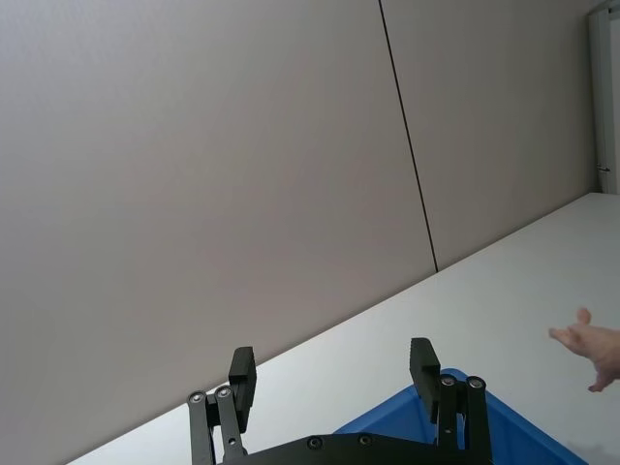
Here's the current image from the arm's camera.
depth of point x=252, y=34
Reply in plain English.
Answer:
I'd say 0.503 meters.
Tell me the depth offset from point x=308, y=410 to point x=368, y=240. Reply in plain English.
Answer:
Something like 0.164 meters.
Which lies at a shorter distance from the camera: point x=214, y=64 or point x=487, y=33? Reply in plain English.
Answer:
Point x=214, y=64 is closer to the camera.
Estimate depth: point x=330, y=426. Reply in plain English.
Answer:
0.432 meters.
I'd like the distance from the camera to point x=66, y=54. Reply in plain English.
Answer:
0.428 meters or so.
